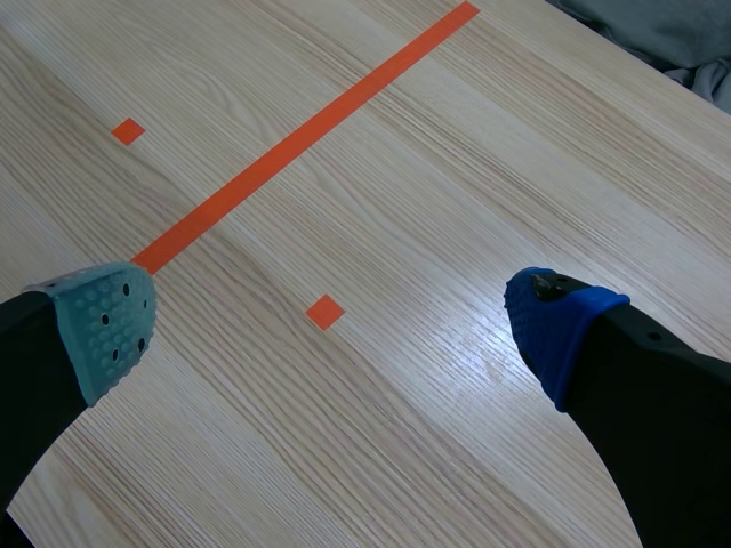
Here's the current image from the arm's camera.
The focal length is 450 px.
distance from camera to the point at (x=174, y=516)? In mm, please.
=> The point at (x=174, y=516) sits about 257 mm away.
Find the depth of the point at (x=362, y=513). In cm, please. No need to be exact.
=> I'd say 27 cm.
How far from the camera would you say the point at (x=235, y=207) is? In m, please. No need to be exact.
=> About 0.34 m.
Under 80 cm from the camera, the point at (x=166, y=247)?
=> Yes
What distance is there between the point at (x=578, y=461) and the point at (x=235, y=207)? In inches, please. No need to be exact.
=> Looks like 12 in.
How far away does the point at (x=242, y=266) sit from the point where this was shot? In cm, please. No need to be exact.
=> 32 cm from the camera.
